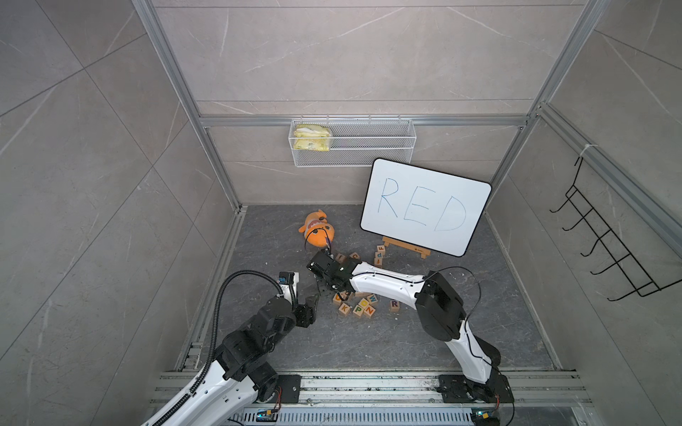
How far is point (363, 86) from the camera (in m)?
0.861
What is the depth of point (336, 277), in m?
0.652
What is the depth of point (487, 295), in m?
0.943
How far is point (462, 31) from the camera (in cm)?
74.9
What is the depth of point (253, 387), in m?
0.628
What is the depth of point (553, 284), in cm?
89.0
